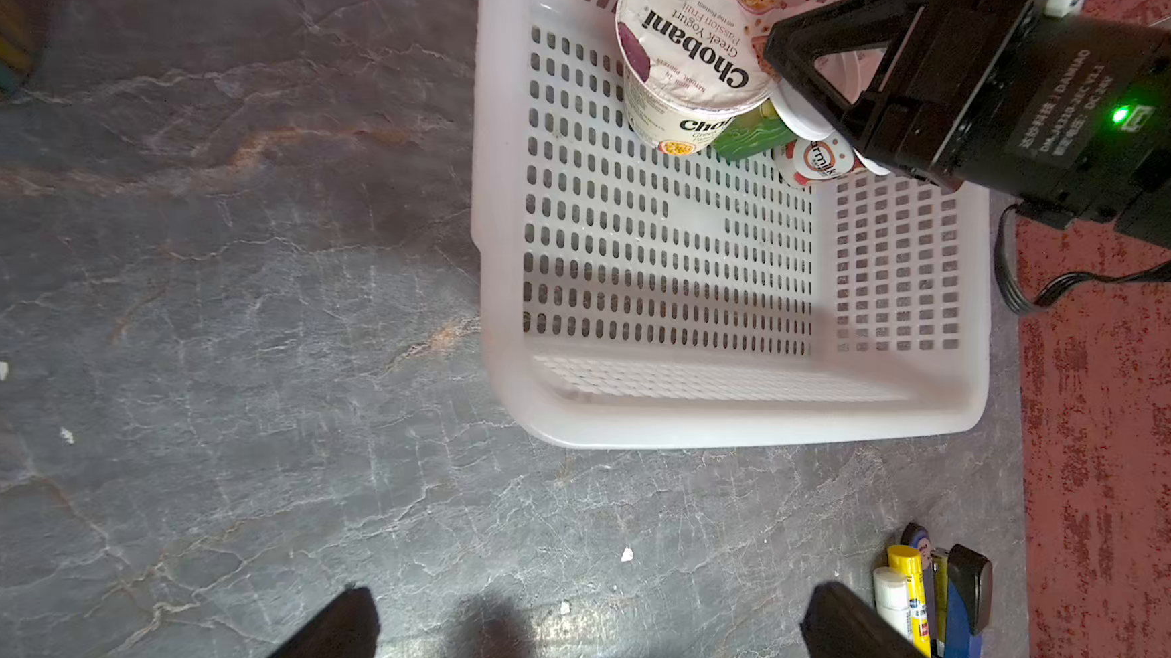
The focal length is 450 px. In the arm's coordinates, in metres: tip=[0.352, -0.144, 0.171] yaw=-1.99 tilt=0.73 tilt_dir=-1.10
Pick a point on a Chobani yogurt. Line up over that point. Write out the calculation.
Chobani yogurt: pixel (691, 44)
Spot straight below the gripper: (441, 476)
Gap right in the image: about 0.113 m
Gap up in the image: about 0.217 m
Image right, in the arm's axes = (cos(yaw), sin(yaw)) = (cos(-1.99), sin(-1.99)) = (-0.407, -0.913)
Image up, in the arm's axes = (-sin(yaw), cos(yaw)) = (0.913, -0.407)
Move = gap right * image right + gap up * image up = 0.113 * (-0.407, -0.913) + 0.217 * (0.913, -0.407) = (0.152, -0.191) m
Goal = tip + move = (0.352, -0.144) + (0.152, -0.191) = (0.504, -0.335) m
Length of the move = sqrt(0.152^2 + (-0.191)^2) = 0.244 m
Already lined up (within 0.02 m)? 0.244 >= 0.02, so no
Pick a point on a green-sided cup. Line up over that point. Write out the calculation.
Green-sided cup: pixel (754, 137)
Spot straight below the gripper: (441, 476)
Gap right in the image: about 0.183 m
Gap up in the image: about 0.194 m
Image right, in the arm's axes = (cos(yaw), sin(yaw)) = (cos(-1.99), sin(-1.99)) = (-0.407, -0.913)
Image up, in the arm's axes = (-sin(yaw), cos(yaw)) = (0.913, -0.407)
Move = gap right * image right + gap up * image up = 0.183 * (-0.407, -0.913) + 0.194 * (0.913, -0.407) = (0.103, -0.246) m
Goal = tip + move = (0.352, -0.144) + (0.103, -0.246) = (0.455, -0.390) m
Length of the move = sqrt(0.103^2 + (-0.246)^2) = 0.267 m
Already lined up (within 0.02 m)? 0.267 >= 0.02, so no
